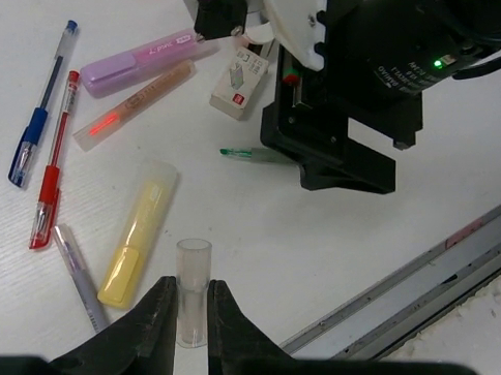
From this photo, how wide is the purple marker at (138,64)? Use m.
0.024 m

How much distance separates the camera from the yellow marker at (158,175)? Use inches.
12.5 in

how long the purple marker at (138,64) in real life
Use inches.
4.1 in

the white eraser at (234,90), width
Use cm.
2.8 cm

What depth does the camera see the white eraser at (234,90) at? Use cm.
33.1 cm

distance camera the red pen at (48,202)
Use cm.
30.5 cm

